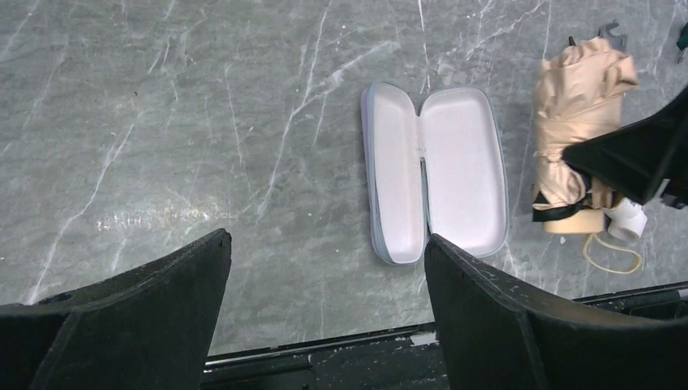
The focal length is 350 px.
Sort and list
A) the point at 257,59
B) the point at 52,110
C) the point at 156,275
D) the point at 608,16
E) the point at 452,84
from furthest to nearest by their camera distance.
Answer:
1. the point at 608,16
2. the point at 452,84
3. the point at 257,59
4. the point at 52,110
5. the point at 156,275

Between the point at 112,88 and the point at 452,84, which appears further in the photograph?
the point at 452,84

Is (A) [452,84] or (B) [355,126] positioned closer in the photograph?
(B) [355,126]

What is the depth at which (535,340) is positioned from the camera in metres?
0.063

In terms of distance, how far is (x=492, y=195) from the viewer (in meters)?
0.368

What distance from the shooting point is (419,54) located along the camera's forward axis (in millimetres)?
407

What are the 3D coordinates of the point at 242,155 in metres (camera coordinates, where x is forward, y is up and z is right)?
(0.327, 0.039, -0.094)

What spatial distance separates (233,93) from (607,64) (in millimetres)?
341

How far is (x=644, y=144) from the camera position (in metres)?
0.266

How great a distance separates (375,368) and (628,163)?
283 mm

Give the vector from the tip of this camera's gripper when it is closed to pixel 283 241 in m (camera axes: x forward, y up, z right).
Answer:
(0.179, -0.024, -0.050)

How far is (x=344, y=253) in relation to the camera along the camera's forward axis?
1.132 feet

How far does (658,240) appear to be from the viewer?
0.492 m

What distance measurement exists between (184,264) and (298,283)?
0.231 meters

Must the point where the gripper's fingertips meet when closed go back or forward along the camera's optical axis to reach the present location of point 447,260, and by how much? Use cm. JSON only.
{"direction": "back", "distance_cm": 3.2}

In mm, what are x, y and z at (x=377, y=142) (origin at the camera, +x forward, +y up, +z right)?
(348, 54, 34)

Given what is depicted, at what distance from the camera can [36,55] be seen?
11.27 inches

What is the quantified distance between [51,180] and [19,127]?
48 mm

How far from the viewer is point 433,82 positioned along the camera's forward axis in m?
0.408

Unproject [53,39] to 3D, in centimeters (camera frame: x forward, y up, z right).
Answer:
(29.2, 13.3, -24.4)

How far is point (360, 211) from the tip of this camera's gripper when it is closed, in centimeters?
20.8

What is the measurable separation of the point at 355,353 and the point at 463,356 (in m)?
0.257

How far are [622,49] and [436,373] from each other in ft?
1.772

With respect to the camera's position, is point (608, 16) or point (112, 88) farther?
point (608, 16)

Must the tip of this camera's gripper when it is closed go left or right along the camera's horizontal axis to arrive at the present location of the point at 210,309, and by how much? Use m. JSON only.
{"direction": "left", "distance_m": 0.041}

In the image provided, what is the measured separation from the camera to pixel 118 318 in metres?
0.074

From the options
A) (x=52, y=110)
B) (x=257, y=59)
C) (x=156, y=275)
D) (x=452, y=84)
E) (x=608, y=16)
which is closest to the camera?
(x=156, y=275)
